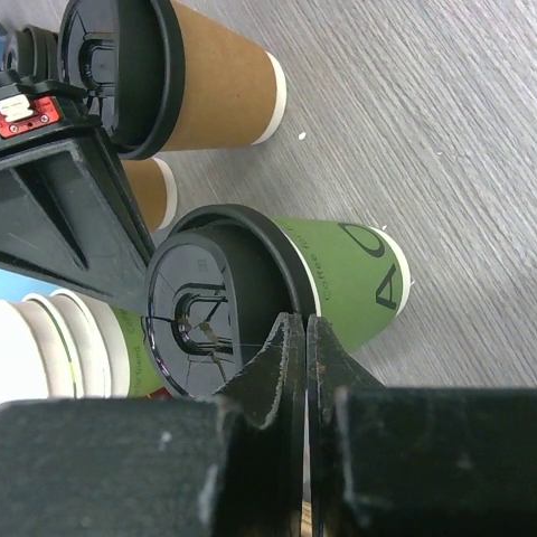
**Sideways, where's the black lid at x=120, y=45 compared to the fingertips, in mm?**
80 mm left to line up with the black lid at x=120, y=45.

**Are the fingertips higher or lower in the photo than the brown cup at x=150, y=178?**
The fingertips are lower in the photo.

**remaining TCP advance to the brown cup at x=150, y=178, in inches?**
I'd say 7.6 in.

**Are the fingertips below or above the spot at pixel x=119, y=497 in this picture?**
The fingertips appear above the spot at pixel x=119, y=497 in the picture.

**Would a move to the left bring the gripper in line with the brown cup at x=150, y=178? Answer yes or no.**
yes

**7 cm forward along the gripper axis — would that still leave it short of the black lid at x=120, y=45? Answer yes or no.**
yes

